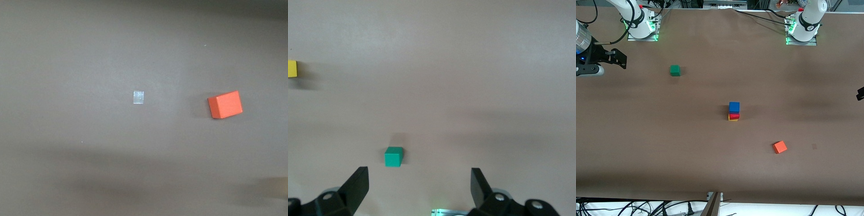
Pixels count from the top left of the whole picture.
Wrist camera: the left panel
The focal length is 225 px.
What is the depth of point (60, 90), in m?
0.530
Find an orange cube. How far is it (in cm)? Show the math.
Location: (225, 104)
Opposite edges: (222, 94), (228, 117)
Apparent span = sqrt((228 - 222)**2 + (117 - 94)**2) = 24 px
Real span ~ 5.2 cm
Distance from the camera = focal length * real span / apparent span = 225 * 5.2 / 24 = 48.8 cm
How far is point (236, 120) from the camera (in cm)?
53.3
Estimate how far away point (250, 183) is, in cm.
55.5
